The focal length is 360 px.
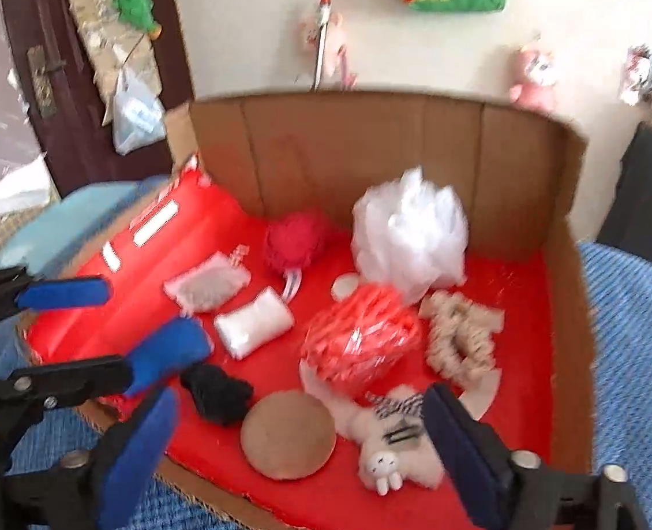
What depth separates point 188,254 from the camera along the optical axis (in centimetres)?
31.6

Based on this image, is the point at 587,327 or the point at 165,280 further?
the point at 165,280

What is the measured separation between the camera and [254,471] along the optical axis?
0.549ft

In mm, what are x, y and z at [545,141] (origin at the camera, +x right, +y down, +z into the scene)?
(163, -93, 213)

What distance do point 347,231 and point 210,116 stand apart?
0.584 ft

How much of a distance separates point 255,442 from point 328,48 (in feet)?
3.981

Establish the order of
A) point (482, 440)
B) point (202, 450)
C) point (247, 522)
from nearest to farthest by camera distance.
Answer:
point (482, 440), point (247, 522), point (202, 450)

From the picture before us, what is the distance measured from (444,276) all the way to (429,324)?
3.6 centimetres

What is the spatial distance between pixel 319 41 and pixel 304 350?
1158 mm

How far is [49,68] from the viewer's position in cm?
75.5

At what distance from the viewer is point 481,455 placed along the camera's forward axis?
7.0cm

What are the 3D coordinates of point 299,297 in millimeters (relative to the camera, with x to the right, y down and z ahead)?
(-21, 25, 273)

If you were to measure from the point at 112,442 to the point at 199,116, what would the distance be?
331mm

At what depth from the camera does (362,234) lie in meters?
0.262

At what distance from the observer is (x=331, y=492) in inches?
6.20

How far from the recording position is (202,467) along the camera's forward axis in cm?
16.7

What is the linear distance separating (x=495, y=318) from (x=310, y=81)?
4.136 feet

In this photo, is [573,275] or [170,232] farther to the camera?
[170,232]

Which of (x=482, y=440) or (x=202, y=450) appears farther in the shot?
(x=202, y=450)

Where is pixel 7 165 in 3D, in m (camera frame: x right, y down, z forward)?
(-0.909, -0.318, 0.683)

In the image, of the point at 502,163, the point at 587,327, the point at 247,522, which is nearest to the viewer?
the point at 247,522

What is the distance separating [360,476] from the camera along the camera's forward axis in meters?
0.161

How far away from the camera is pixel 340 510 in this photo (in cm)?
14.9
